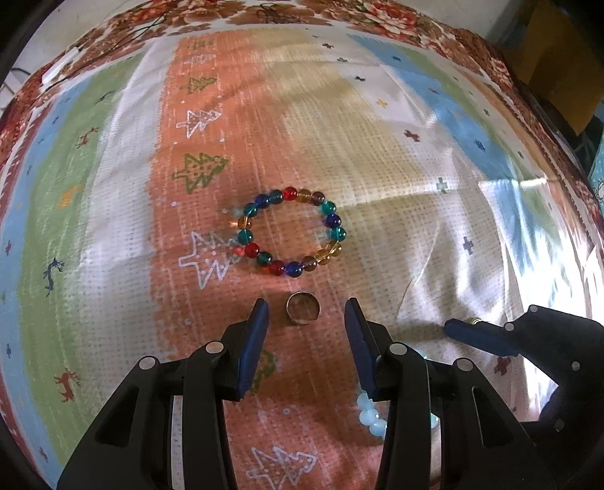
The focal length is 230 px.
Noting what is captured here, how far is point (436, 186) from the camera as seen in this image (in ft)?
0.58

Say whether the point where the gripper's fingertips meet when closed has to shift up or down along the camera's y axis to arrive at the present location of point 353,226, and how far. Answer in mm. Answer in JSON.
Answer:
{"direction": "up", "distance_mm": 50}

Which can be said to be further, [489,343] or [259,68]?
[259,68]

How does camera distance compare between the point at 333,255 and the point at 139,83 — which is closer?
the point at 333,255

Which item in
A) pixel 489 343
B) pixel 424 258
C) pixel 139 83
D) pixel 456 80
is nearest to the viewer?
pixel 489 343

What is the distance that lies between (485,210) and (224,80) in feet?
1.00

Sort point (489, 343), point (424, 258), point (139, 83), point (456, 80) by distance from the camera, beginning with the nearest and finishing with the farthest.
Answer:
point (489, 343) → point (424, 258) → point (139, 83) → point (456, 80)

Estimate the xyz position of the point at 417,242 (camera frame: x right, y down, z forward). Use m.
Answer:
(0.080, -0.005, 0.154)

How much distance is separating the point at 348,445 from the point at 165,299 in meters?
0.14

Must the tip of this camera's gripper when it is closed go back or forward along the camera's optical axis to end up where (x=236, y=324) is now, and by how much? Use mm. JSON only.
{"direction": "back", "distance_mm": 35}

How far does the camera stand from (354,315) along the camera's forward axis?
103mm

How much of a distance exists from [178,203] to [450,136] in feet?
0.95

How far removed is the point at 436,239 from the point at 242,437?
0.19m

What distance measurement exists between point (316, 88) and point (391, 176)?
13.0 cm

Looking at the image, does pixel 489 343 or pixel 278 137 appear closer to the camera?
pixel 489 343

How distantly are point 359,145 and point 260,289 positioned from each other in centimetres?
14.1

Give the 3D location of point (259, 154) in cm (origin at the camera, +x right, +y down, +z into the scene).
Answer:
(-3.5, -7.1, 16.2)

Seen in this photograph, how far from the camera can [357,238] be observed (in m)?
0.15

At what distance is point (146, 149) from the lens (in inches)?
5.94

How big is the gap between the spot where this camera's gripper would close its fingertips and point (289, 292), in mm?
13

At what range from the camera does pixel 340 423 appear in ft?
0.35

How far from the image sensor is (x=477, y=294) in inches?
5.84

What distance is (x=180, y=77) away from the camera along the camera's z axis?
0.621 feet

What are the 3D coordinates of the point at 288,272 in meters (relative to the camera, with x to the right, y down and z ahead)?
(-0.010, 0.014, 0.134)

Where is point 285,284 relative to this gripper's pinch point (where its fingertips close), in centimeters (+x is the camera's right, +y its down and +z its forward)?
(-1.2, -1.4, 0.3)

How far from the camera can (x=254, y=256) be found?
0.446ft

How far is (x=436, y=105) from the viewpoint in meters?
0.24
